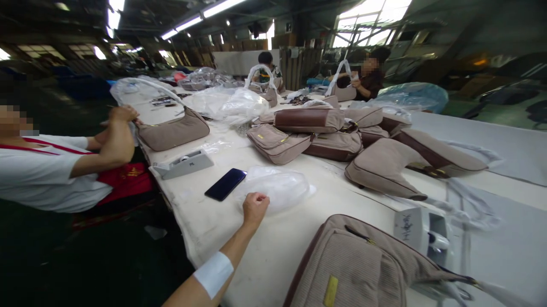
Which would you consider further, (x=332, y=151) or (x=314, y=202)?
(x=332, y=151)

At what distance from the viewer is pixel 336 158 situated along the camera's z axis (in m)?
0.607

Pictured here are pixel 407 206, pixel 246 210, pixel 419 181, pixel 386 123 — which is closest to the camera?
pixel 246 210

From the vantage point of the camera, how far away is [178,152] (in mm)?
753

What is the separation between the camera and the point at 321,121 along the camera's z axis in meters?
0.539

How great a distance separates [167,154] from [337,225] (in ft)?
2.905

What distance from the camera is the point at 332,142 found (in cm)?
58.4

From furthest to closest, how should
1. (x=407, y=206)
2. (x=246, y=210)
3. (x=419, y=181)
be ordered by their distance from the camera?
(x=419, y=181), (x=407, y=206), (x=246, y=210)

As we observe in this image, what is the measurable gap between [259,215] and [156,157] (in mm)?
746

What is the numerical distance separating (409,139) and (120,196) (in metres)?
1.433

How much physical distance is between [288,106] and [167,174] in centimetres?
117.6

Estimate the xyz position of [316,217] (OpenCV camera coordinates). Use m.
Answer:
(0.131, 0.272, 0.417)

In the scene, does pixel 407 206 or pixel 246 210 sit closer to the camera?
pixel 246 210

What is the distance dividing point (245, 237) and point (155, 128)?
2.643 ft

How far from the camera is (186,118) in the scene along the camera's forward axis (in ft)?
2.464

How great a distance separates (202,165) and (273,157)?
34.1 centimetres

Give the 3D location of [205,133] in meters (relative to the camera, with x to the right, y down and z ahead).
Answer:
(-0.440, -0.160, 0.848)

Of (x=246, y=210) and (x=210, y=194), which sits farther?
(x=210, y=194)

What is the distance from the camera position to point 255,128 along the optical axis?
0.687 metres

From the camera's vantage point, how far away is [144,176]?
29.88 inches

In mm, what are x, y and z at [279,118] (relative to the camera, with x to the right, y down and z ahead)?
(27, -220, 652)

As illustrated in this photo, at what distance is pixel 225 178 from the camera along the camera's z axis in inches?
22.60

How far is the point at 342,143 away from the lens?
0.574 metres
